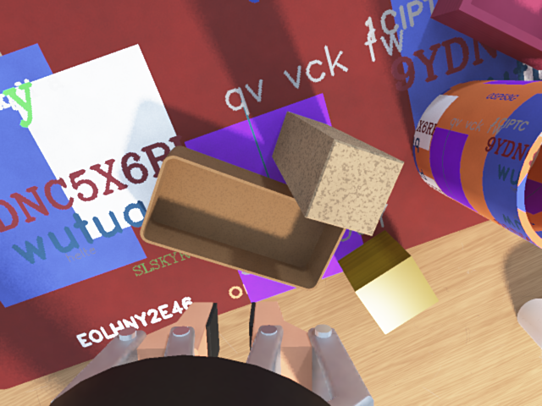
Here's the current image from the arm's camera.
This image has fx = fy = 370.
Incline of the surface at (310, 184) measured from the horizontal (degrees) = 90
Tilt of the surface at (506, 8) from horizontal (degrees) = 0
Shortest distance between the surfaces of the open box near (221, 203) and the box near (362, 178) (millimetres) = 15
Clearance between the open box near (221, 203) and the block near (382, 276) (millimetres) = 21
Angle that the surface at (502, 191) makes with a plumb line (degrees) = 0
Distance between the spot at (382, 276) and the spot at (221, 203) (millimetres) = 124
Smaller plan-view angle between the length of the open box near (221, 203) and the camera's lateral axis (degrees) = 22
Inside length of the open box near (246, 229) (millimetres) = 124
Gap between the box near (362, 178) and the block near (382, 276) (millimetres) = 77
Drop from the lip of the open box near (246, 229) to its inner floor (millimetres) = 32
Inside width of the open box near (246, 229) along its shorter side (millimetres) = 57
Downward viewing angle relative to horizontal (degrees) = 70
